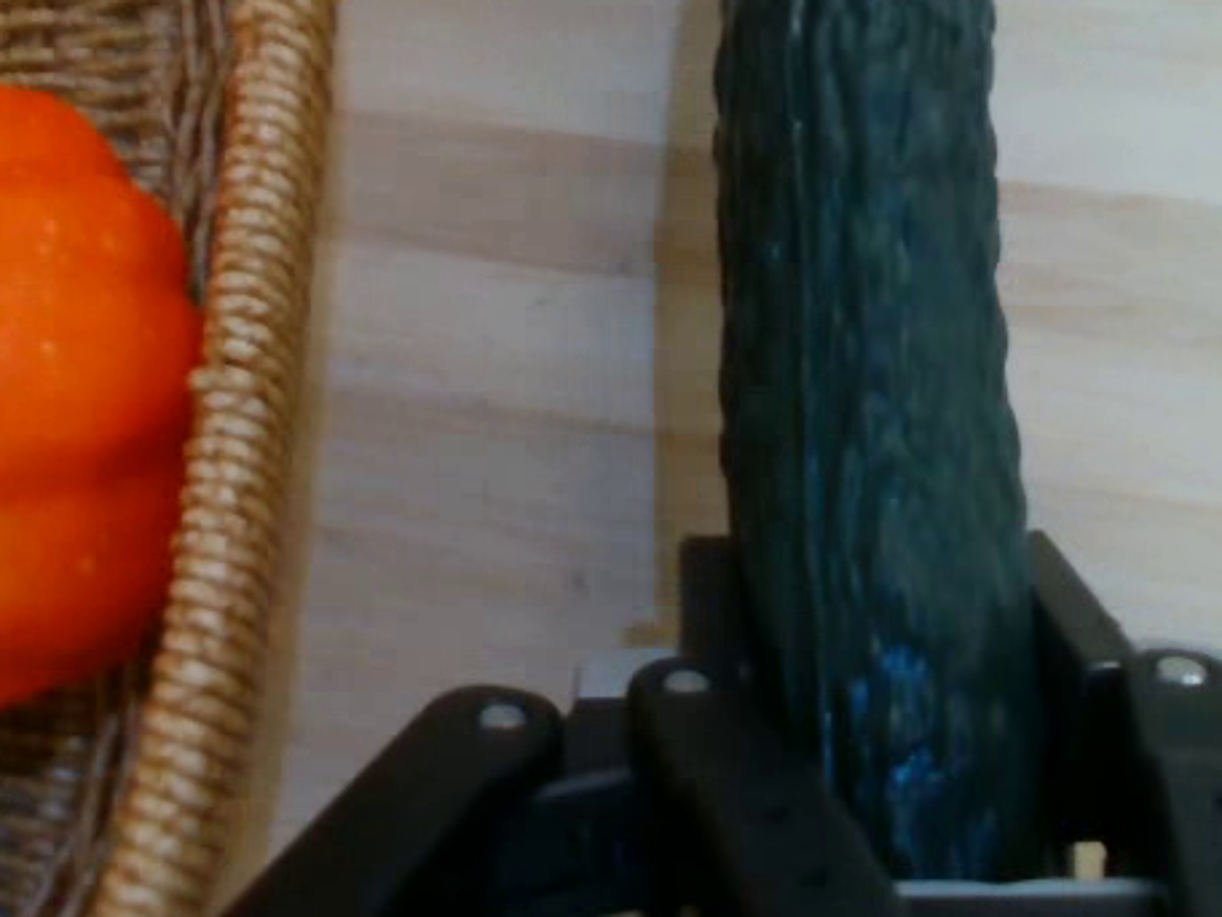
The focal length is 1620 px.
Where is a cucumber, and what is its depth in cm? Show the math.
Location: (869, 422)
Endpoints: (725, 301), (996, 284)
Span in pixels = √((996 − 725)² + (301 − 284)²) = 272 px
True span ≈ 2.7 cm
Depth = focal length × true span / span in pixels = 1620 × 2.7 / 272 = 16.1 cm
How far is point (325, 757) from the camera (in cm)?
24.0
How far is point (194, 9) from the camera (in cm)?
27.4
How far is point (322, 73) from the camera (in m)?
0.199
